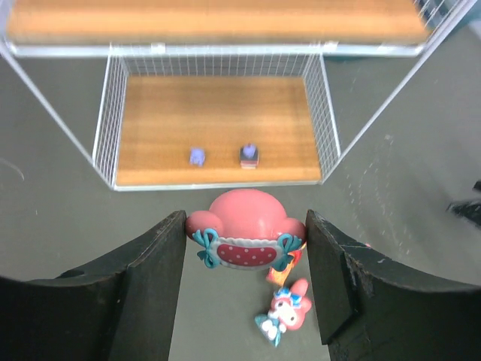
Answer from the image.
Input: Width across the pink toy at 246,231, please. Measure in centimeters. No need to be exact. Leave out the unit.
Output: 4
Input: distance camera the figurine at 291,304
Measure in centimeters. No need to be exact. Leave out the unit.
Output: 33
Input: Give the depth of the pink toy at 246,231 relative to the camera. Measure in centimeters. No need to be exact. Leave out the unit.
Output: 13
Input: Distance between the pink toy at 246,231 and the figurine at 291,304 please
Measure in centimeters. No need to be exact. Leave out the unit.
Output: 24
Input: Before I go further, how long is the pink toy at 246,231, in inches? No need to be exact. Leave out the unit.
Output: 2
